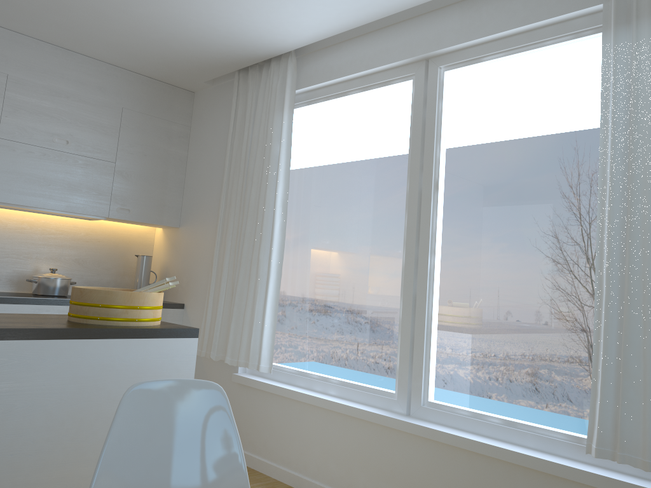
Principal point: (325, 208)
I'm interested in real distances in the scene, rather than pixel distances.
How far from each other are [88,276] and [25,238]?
0.56 metres

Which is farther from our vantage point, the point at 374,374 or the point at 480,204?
the point at 374,374

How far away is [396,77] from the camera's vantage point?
3.28 m

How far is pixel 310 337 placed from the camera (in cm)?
349

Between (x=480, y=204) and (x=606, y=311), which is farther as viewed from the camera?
(x=480, y=204)

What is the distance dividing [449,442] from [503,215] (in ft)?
3.56

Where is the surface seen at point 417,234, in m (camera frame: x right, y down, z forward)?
(0.49, 0.14, 3.02)

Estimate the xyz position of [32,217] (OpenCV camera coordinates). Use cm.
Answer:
(-217, 7, 417)

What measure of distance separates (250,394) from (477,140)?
2.16 metres

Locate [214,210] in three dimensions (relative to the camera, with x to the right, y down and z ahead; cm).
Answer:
(-84, 2, 428)

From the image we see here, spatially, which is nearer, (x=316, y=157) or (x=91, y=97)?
(x=316, y=157)

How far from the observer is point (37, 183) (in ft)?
12.6

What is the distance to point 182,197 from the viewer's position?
4.63 metres

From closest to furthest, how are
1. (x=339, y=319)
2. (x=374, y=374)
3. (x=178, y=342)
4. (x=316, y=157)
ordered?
(x=178, y=342), (x=374, y=374), (x=339, y=319), (x=316, y=157)

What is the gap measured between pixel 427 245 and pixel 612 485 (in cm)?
131

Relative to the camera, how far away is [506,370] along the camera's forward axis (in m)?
2.58

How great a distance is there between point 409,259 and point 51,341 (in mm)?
1765

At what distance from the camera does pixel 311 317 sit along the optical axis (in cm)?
352

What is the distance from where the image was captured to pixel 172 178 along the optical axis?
180 inches

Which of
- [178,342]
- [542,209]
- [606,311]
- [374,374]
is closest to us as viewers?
[606,311]

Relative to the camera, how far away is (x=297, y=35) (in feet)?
11.5

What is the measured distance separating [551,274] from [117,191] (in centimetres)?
313

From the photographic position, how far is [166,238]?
4.73m
